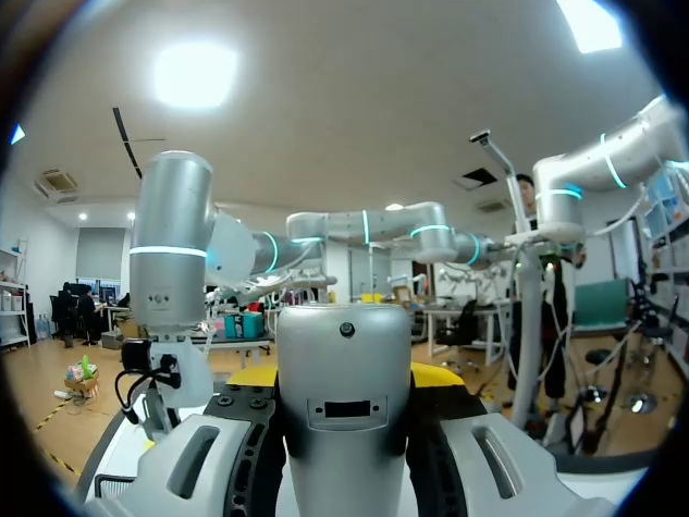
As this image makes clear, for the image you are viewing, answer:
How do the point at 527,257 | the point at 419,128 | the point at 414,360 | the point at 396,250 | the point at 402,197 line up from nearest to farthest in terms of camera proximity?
1. the point at 527,257
2. the point at 419,128
3. the point at 414,360
4. the point at 402,197
5. the point at 396,250

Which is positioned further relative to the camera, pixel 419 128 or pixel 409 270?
pixel 409 270

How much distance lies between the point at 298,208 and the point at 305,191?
29.24 inches

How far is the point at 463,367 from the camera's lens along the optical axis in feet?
7.687

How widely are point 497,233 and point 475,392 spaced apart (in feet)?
11.295

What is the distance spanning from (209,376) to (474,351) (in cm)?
369.2

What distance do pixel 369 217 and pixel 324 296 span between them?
5.652 ft

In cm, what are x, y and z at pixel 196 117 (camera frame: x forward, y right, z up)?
(155.3, -141.7, 136.4)

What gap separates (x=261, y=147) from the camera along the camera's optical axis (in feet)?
7.480

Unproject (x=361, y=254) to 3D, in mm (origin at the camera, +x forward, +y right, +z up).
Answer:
(5164, 390, 97)

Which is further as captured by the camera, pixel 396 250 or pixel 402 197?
pixel 396 250

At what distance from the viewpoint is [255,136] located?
6.800ft

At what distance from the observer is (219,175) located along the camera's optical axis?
107.48 inches

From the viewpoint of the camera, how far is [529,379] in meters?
0.652

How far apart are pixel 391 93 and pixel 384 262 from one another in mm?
4097

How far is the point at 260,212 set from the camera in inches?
156.61

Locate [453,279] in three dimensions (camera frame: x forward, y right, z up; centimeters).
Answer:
(345.8, 177.2, -32.9)

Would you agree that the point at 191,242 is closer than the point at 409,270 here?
Yes

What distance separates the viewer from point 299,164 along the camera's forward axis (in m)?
2.725

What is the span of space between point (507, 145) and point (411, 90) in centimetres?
141.6

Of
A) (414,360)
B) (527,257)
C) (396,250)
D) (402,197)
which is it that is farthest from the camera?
(396,250)

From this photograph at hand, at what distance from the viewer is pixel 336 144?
234.4cm

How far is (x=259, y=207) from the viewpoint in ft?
12.627
